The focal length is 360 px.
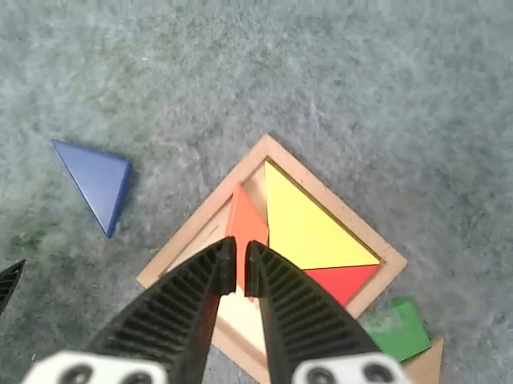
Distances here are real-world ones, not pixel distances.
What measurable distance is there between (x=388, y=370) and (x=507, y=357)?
0.233 meters

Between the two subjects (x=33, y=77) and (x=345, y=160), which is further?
(x=33, y=77)

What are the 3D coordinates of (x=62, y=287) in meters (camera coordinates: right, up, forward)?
(-0.122, -0.064, 0.235)

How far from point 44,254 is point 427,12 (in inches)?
11.20

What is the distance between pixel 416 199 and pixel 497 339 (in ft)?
0.366

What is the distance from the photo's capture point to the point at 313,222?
8.82 inches

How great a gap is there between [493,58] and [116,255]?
0.265 meters

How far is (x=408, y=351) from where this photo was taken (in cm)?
23.5

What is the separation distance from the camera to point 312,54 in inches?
9.06

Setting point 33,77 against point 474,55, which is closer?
point 474,55

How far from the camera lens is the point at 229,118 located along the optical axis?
0.742 feet

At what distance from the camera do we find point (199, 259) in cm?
11.1

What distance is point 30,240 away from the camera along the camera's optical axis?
24.4 cm

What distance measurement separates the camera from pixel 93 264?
23.4 cm

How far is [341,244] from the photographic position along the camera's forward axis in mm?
225

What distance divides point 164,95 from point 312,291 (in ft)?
0.572

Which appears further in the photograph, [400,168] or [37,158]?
[37,158]

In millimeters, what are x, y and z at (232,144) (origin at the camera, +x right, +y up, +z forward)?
(-12, 27, 227)

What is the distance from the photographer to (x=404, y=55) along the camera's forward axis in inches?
8.79

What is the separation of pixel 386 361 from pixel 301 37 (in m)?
0.207

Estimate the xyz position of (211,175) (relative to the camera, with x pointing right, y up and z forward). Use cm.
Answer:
(-2.5, 0.8, 22.9)
